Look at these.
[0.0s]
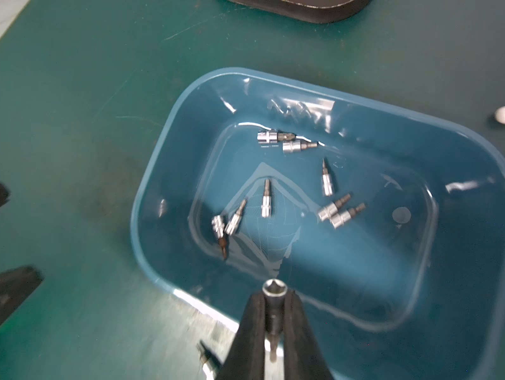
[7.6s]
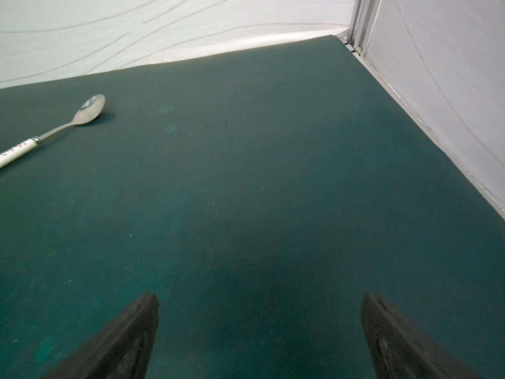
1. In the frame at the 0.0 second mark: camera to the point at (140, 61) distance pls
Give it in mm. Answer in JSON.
{"value_mm": 287}
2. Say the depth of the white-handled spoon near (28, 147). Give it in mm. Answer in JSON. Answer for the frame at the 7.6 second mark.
{"value_mm": 272}
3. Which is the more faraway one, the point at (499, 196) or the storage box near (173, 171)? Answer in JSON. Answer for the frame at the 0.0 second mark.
{"value": "storage box near (173, 171)"}
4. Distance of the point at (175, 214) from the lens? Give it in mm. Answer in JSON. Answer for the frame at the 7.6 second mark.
{"value_mm": 216}
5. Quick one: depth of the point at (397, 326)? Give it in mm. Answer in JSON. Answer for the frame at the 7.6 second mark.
{"value_mm": 73}
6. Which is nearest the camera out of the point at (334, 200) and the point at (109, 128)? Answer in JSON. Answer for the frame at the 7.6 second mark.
{"value": "point at (334, 200)"}
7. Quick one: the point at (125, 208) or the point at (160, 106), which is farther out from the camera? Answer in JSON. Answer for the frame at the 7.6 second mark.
{"value": "point at (160, 106)"}
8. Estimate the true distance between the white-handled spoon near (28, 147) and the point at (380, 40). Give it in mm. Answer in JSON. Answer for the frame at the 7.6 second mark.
{"value_mm": 565}
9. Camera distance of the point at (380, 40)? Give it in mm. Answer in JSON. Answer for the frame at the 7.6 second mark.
{"value_mm": 377}
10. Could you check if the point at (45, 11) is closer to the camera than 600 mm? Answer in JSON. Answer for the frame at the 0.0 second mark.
{"value": true}
